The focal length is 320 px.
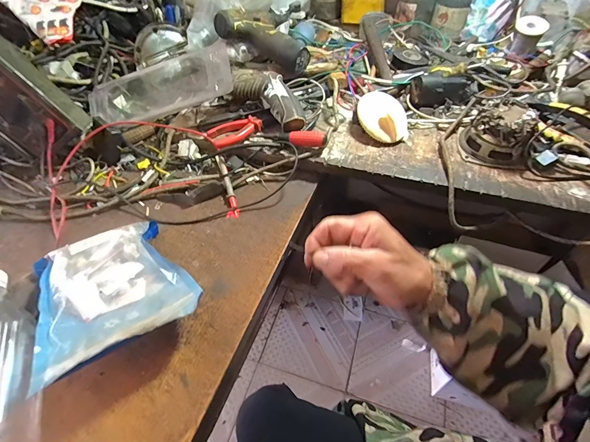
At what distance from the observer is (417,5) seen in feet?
2.51

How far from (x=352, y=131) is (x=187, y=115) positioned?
301 millimetres

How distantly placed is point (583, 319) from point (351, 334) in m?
0.89

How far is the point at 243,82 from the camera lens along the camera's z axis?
0.54 meters

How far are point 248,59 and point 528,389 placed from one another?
0.68 meters

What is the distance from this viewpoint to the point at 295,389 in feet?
3.49

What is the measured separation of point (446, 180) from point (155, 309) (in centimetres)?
41.4

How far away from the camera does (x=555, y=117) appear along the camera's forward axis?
20.80 inches

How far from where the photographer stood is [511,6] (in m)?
0.72

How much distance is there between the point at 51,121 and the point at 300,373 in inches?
39.23

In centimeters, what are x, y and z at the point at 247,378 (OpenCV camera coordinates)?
(-16.0, 53.3, 108.0)

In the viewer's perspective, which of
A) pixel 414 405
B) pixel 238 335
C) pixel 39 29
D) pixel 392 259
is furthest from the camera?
pixel 414 405

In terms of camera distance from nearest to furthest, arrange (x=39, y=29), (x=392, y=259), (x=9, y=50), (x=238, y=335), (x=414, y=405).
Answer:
(x=392, y=259) < (x=238, y=335) < (x=9, y=50) < (x=39, y=29) < (x=414, y=405)

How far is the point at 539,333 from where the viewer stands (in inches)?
11.88

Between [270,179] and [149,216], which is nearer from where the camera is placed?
[149,216]

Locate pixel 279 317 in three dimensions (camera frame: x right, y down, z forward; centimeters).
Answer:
(-5.8, 36.8, 121.8)

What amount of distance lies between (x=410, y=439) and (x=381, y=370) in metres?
0.62

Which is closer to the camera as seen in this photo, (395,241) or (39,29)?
(395,241)

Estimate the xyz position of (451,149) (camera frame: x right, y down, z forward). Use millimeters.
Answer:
(250, -114, 511)

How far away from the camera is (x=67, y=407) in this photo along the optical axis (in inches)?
12.36

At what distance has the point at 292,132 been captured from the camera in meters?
0.50

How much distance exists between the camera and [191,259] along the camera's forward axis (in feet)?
1.38

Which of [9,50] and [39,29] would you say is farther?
[39,29]
